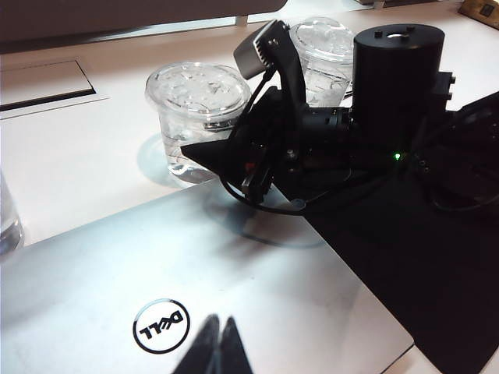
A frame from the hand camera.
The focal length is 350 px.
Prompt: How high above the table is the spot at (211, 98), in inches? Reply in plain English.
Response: The spot at (211, 98) is 4.2 inches above the table.

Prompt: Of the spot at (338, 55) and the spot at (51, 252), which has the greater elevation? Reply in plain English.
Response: Of the spot at (338, 55) and the spot at (51, 252), the spot at (338, 55) is higher.

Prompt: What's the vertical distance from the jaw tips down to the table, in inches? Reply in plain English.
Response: The fingertips are 7.4 inches off the table.

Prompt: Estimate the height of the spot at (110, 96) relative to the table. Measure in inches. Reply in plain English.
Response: Measured up from the table, the spot at (110, 96) is at 0.0 inches.

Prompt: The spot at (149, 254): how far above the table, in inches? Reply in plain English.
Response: Relative to the table, the height of the spot at (149, 254) is 0.8 inches.

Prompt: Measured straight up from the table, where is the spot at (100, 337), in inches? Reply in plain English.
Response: The spot at (100, 337) is 0.8 inches above the table.

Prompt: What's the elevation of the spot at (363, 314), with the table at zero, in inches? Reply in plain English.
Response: Relative to the table, the height of the spot at (363, 314) is 0.8 inches.

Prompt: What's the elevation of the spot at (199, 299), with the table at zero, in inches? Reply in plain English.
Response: Relative to the table, the height of the spot at (199, 299) is 0.8 inches.

